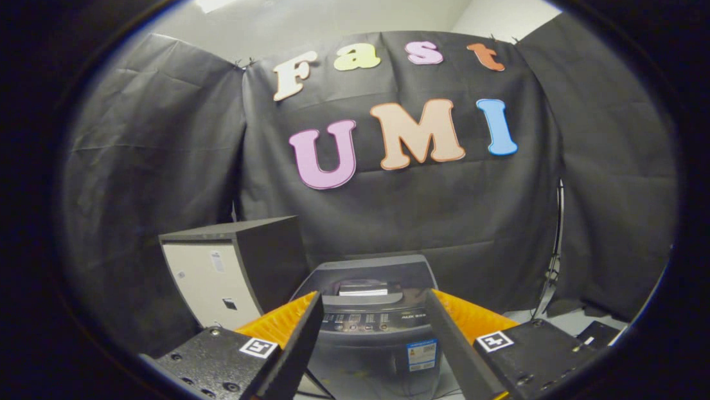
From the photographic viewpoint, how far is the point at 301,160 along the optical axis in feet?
3.346

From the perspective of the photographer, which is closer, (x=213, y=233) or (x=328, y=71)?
(x=213, y=233)

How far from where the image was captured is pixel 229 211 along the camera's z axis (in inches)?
41.74

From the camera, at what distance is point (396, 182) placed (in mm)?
940

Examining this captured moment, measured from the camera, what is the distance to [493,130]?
83.8cm

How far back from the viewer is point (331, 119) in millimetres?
979

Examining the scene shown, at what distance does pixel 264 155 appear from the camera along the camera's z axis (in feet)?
3.554

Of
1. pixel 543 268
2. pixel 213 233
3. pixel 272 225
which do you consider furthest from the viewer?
pixel 543 268

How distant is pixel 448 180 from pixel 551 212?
0.698m

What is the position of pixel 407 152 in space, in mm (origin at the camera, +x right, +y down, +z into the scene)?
(237, -254, 923)

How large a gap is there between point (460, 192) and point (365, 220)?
473 millimetres

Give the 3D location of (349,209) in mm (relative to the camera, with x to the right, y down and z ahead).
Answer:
(-25, 53, 984)

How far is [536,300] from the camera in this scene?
0.811 metres

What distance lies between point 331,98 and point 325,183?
51.2cm

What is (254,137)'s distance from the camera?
3.577ft

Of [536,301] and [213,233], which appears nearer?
[213,233]

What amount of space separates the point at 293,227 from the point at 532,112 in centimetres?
139.6
